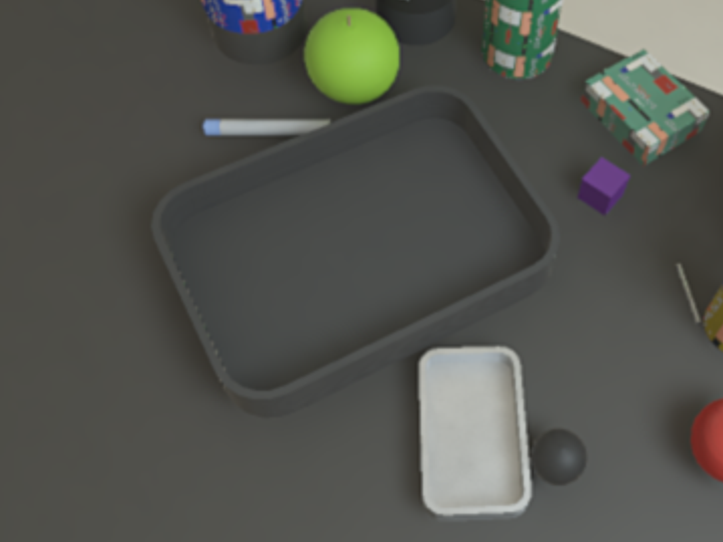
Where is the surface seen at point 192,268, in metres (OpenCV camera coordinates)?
(-0.133, -0.002, 0.716)

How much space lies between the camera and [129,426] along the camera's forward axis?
25.98 inches

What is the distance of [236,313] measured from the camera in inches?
27.36

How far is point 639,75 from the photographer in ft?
2.473

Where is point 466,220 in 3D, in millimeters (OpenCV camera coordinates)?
(87, -42, 723)

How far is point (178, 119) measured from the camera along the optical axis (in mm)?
793

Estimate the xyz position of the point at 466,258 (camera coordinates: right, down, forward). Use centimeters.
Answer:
(8.5, -1.0, 70.5)

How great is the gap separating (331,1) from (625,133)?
313 mm

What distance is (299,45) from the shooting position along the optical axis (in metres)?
0.825

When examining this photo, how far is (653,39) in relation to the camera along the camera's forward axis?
62.68 inches

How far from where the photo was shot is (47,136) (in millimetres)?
792

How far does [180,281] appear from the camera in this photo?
670 millimetres

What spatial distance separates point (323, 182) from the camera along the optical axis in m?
0.749
